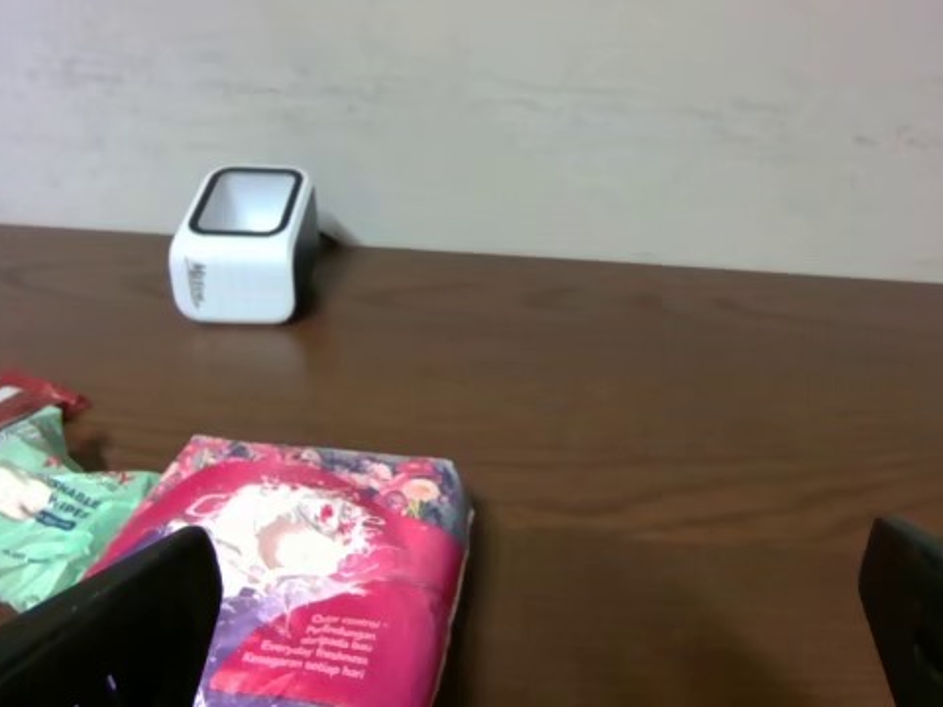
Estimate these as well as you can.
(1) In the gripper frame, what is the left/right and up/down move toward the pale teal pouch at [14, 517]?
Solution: Move 21.2 centimetres left and 9.8 centimetres down.
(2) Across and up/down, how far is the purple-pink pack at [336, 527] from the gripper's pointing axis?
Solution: Move 7.0 centimetres left and 8.2 centimetres down.
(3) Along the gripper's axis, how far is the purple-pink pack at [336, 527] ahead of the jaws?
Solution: 11.0 centimetres from the fingertips.
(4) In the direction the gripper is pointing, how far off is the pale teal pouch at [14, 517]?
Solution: 13.3 centimetres in the pointing direction.
